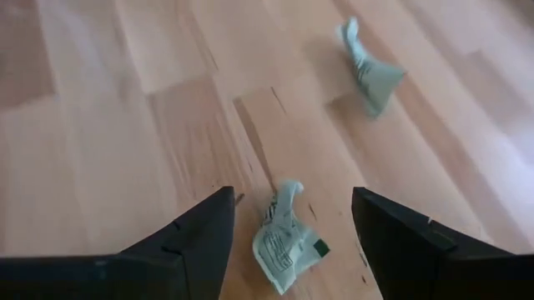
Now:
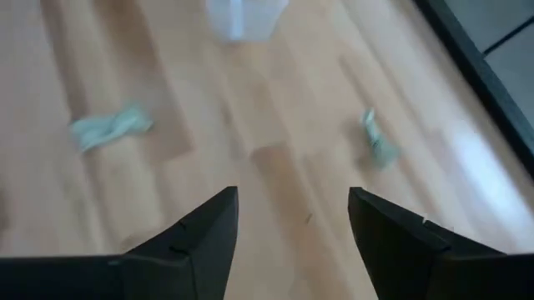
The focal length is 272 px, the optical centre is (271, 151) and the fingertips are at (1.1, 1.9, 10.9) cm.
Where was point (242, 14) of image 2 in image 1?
out of view
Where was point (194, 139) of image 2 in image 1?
[57, 81]
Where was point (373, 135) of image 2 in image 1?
[358, 54]
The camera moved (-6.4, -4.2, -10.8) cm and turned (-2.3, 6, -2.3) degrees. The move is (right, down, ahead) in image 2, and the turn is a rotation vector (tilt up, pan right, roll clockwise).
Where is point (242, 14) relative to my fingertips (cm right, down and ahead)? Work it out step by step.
Match in image 1: out of view, so can't triangulate
Estimated depth ~ 24.5 cm
Right of the camera = (x - centre x) * depth / focal length = (242 - 271) * 24.5 / 272 = -2.6 cm
Down from the camera = (y - centre y) * depth / focal length = (14 - 151) * 24.5 / 272 = -12.3 cm
From the fingertips = (right, down, depth) - fingertips = (-2.6, -12.3, 24.5) - (1.1, 1.9, 10.9) = (-3.7, -14.2, 13.6) cm
Between the fingers? no
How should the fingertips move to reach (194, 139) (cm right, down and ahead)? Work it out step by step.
Match in image 1: (57, 81)
Lens distortion: small
Without the rotation = (57, 81) rotated by (2.3, -6, 2.3) degrees = (7, 52)
Disparity in x = 7 - 194 = -187 px
Pixels from centre = 7 - 271 = -264 px
Depth = (focal length * move right - pixels from centre * move ahead) / disparity = (272 * (-6.4) - (-264) * (-10.8)) / (-187) = (-1740.8 - 2851.2) / (-187) = -4592 / (-187) = 24.6 cm
Right of the camera = (x - centre x) * depth / focal length = (194 - 271) * 24.6 / 272 = -7.0 cm
Down from the camera = (y - centre y) * depth / focal length = (139 - 151) * 24.6 / 272 = -1.1 cm
From the fingertips = (right, down, depth) - fingertips = (-7.0, -1.1, 24.6) - (1.1, 1.9, 10.9) = (-8.1, -3.0, 13.7) cm
Between the fingers? no
